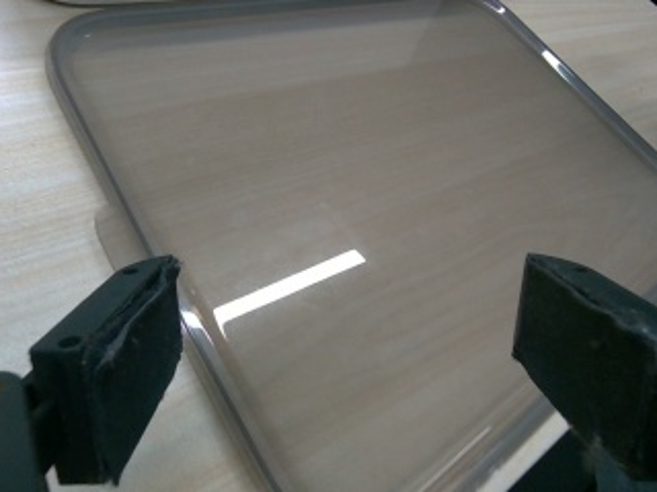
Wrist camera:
In this image, the depth of pixel [37, 50] is roughly 0.182 metres.
In this image, the depth of pixel [627, 460] is roughly 0.068 metres.
In this image, the depth of pixel [122, 95] is roughly 0.185 metres.
In this image, the depth of pixel [228, 177] is roughly 0.182 metres.
In this image, the depth of pixel [331, 224] is roughly 0.188 metres.
